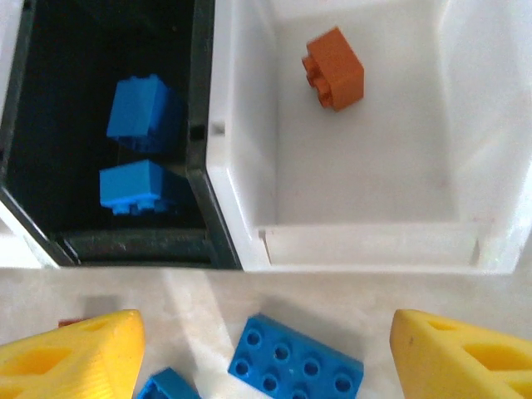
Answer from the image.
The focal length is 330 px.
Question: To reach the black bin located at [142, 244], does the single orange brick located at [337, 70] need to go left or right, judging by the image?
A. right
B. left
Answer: B

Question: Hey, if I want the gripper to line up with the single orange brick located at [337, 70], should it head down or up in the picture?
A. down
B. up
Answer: B

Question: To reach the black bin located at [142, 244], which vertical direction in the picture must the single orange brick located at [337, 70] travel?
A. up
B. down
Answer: B

